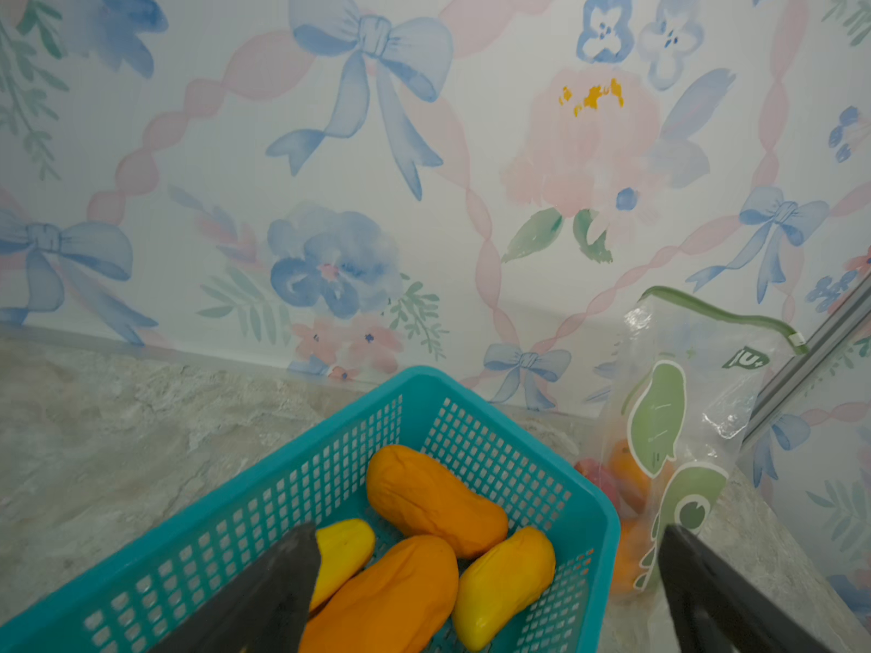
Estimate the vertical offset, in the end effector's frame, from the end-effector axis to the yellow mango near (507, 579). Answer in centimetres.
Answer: The TCP, moving up or down in gripper coordinates to center on the yellow mango near (507, 579), needs to go 23.9 centimetres down.
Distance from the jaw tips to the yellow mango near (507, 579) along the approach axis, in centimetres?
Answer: Approx. 13.4 centimetres.
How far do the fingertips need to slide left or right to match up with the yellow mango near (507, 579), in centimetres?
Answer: Around 1.5 centimetres to the right.
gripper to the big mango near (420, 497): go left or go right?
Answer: For the big mango near (420, 497), it's left.
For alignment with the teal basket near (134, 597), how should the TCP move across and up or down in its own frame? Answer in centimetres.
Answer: The alignment correction needed for the teal basket near (134, 597) in the end effector's frame is 20.0 centimetres to the left and 12.8 centimetres down.
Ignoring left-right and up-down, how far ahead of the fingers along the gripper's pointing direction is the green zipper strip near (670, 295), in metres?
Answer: Around 0.256 metres forward.
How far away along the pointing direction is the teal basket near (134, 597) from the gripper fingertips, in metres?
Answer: Close to 0.057 metres.
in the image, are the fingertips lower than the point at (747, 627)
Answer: No.
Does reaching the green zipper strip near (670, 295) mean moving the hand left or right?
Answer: Right, that's it.
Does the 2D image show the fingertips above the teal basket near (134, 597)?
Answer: Yes.
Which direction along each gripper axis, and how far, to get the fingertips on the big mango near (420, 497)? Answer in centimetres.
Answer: Using the gripper's own axes, the move from the fingertips to the big mango near (420, 497) is 6.6 centimetres to the left, 19.7 centimetres down and 18.0 centimetres forward.
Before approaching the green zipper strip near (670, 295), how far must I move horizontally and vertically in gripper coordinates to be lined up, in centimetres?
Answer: It's 16.8 centimetres to the right and 3.7 centimetres down in the gripper's frame.
